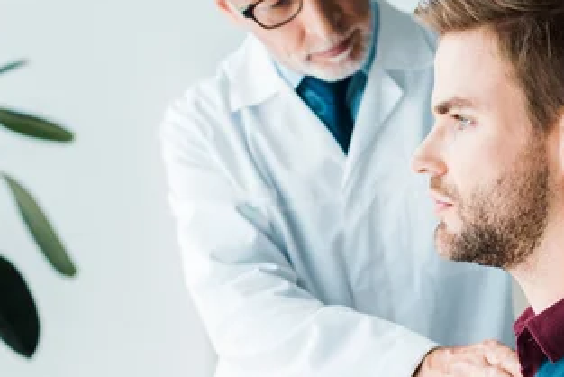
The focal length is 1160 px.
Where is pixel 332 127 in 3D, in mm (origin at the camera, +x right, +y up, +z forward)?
(77, 93, 1760)

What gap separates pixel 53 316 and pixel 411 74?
3.45 ft

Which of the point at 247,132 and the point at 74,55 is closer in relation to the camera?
the point at 247,132

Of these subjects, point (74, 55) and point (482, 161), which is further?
point (74, 55)

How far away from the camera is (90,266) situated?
243cm

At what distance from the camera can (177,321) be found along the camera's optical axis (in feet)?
8.08

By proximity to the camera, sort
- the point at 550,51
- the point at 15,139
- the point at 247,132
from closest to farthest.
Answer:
the point at 550,51 → the point at 247,132 → the point at 15,139

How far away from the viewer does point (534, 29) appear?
3.52 ft

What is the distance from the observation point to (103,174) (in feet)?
7.96

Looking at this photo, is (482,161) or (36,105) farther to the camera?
(36,105)

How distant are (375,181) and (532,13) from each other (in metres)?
0.63

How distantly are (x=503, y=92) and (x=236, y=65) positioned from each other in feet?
2.62

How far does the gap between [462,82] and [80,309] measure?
149cm

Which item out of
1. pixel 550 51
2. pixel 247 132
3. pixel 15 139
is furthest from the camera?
pixel 15 139

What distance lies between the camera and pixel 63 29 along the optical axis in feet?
7.86

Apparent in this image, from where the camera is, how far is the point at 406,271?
1675 millimetres

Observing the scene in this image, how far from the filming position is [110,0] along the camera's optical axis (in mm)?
2408

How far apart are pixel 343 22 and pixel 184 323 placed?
1.02 meters

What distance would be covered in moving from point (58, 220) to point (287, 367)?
104 cm

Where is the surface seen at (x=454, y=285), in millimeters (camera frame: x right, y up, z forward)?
(251, -141, 1674)

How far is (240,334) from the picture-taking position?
1.57m

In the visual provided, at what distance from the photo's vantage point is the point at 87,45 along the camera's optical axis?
2.41 metres

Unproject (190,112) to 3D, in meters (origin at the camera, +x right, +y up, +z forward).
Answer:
(-0.14, 0.12, 1.82)
